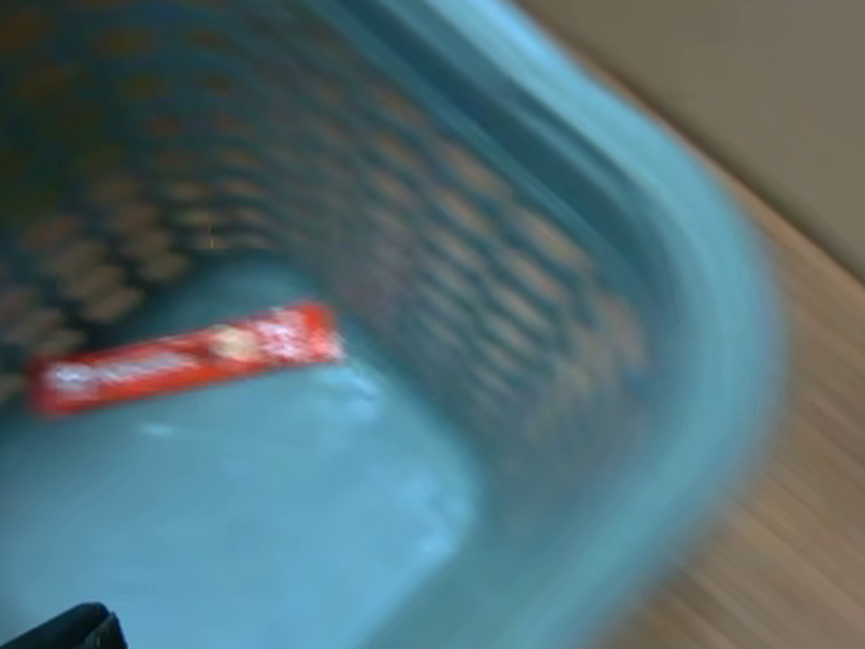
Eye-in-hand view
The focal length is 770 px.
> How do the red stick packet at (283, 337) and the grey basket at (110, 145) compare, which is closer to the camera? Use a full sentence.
Between the red stick packet at (283, 337) and the grey basket at (110, 145), the one that comes first in depth is the grey basket.
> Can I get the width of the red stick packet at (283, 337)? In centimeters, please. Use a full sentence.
Edge to edge, the red stick packet at (283, 337) spans 3.1 centimeters.
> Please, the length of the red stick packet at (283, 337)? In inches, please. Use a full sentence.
The actual length of the red stick packet at (283, 337) is close to 6.3 inches.
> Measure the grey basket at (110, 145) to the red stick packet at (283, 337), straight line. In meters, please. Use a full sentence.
The red stick packet at (283, 337) lies at a distance from the grey basket at (110, 145) of about 0.132 meters.
